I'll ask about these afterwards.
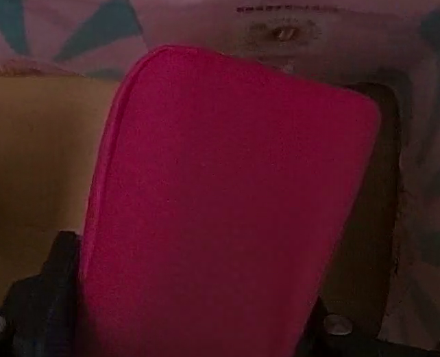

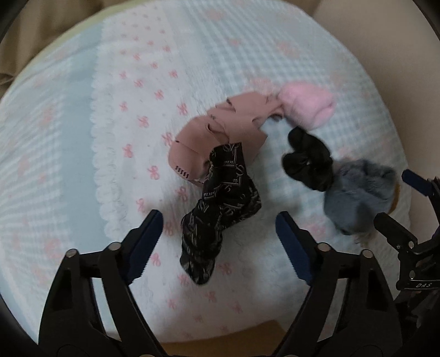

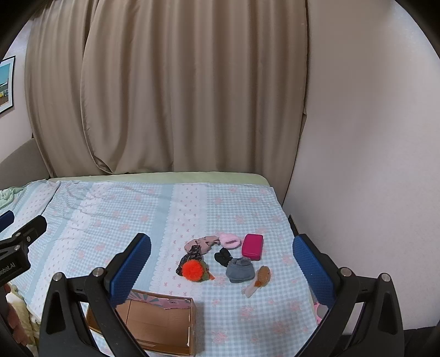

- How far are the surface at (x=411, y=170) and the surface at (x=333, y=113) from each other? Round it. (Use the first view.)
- About 8 cm apart.
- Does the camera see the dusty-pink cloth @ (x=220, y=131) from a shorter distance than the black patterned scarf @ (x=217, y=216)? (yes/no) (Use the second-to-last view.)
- No.
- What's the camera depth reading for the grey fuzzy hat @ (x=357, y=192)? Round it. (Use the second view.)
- It's 13 cm away.
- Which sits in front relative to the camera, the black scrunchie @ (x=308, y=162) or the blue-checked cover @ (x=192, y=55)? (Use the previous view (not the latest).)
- I'd say the black scrunchie.
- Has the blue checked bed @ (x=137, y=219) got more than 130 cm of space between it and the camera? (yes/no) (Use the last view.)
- No.
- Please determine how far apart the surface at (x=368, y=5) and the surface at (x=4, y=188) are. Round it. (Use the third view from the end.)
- 17 cm
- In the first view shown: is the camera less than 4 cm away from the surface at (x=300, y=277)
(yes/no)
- No.
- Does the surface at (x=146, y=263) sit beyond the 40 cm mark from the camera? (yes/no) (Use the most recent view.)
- Yes.
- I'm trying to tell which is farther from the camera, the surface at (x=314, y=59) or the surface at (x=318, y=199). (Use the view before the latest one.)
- The surface at (x=314, y=59) is more distant.
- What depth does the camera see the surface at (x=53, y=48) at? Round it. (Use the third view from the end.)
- I'd say 13 cm.
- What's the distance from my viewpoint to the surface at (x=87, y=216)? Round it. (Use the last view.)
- Maybe 67 cm.
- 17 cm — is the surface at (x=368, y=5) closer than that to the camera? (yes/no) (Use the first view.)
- Yes.
